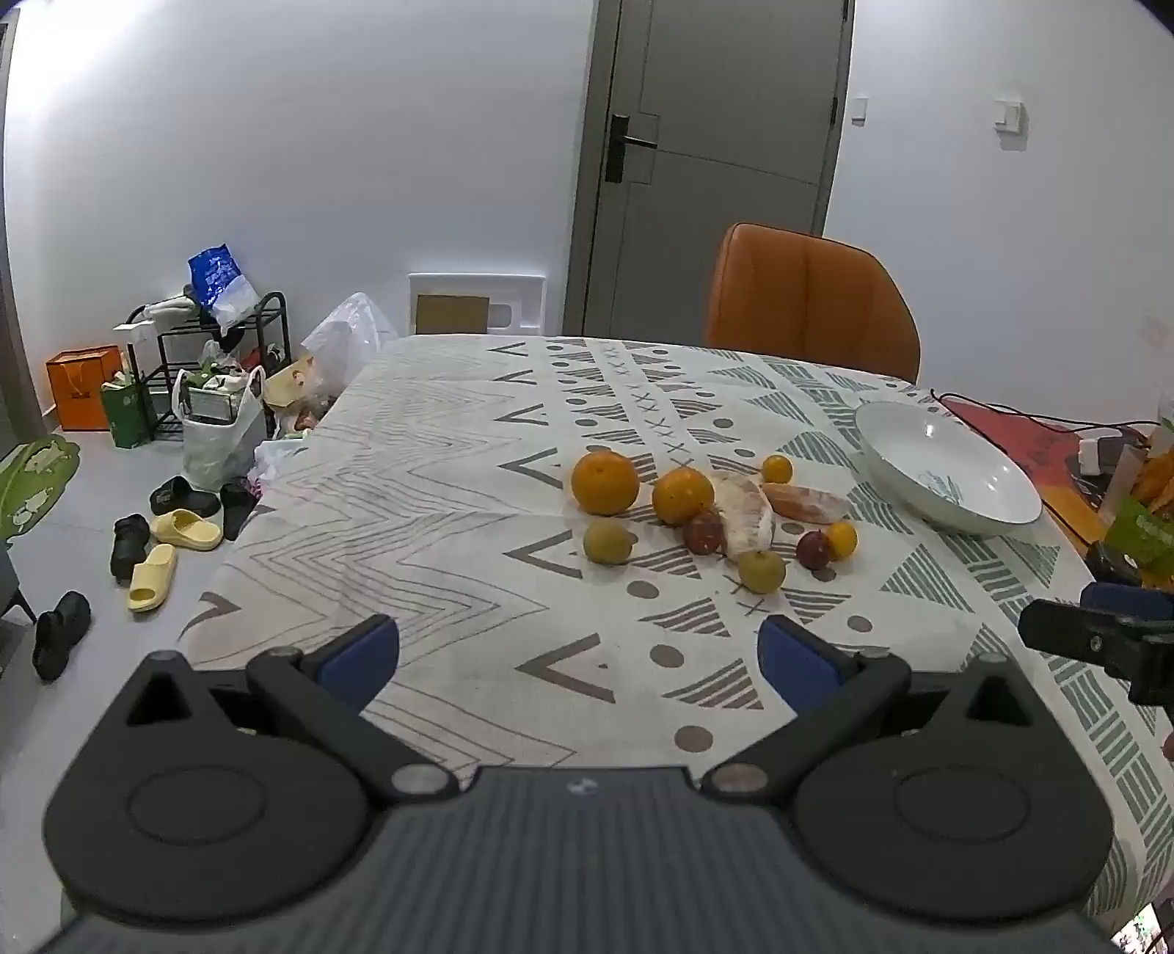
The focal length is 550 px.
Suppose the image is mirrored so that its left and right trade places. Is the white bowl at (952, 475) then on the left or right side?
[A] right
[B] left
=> [B] left
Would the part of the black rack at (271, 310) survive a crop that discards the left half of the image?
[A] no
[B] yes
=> [A] no
